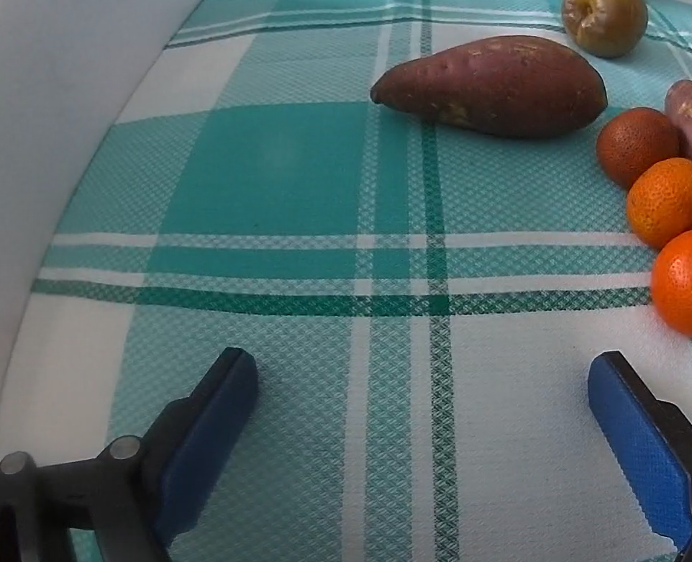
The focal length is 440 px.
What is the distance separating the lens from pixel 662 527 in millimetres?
58

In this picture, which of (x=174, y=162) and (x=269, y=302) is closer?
(x=269, y=302)

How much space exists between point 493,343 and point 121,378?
111mm

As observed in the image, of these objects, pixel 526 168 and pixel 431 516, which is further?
pixel 526 168

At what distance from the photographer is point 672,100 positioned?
4.88 inches

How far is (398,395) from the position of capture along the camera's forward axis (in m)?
0.111

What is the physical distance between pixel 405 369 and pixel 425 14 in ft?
0.663

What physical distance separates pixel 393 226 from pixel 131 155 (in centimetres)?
12.6

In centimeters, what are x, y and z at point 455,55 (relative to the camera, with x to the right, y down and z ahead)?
(3.7, -8.0, 14.0)

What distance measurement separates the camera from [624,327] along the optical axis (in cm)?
10.9

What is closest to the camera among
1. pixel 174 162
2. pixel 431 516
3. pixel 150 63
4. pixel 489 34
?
pixel 431 516

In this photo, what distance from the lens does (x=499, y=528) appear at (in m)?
0.089

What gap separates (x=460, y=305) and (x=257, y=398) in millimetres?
61

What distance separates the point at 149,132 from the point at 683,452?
222 millimetres

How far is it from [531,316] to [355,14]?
0.201m

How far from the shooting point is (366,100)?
0.175 m

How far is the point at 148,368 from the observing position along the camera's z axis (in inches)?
4.88

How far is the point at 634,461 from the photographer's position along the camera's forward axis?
0.075m

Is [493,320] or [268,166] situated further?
[268,166]

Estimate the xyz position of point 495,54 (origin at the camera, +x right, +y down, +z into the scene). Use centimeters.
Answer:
(5.0, -7.8, 13.3)

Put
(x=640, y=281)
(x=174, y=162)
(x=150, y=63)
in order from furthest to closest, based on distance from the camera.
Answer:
(x=150, y=63)
(x=174, y=162)
(x=640, y=281)

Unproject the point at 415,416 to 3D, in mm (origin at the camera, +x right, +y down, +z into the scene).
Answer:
(17, 34, 108)

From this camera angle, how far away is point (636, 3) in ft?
0.492
